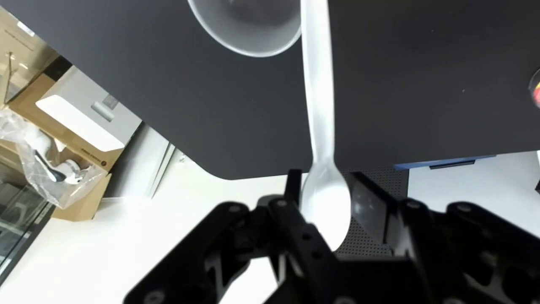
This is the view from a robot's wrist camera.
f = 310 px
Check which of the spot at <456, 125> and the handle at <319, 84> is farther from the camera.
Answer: I think the spot at <456, 125>.
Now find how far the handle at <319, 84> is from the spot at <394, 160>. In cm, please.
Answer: About 40 cm apart.
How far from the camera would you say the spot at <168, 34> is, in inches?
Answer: That's 17 in.
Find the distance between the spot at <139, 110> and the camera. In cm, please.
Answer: Maybe 60 cm.
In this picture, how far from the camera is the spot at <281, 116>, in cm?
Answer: Close to 49 cm.
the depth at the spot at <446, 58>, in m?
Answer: I'd say 0.33 m.
